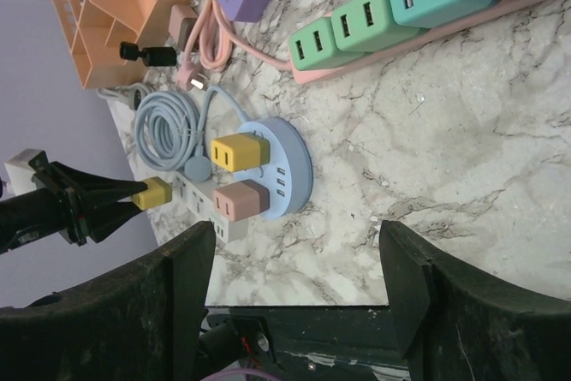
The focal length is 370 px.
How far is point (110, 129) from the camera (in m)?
0.84
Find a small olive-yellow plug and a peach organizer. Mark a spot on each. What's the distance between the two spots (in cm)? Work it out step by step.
Small olive-yellow plug: at (154, 197), depth: about 49.9 cm
Peach organizer: at (111, 7), depth: about 49.2 cm
Offset across the image: about 26.1 cm
Depth offset = 49.9 - 49.2 = 0.7 cm
Total distance = sqrt(offset across the image^2 + depth offset^2) = sqrt(26.1^2 + 0.7^2) = 26.1 cm
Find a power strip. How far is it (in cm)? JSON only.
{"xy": [195, 193], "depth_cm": 52.4}
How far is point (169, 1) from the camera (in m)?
0.45
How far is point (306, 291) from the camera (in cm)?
44.4
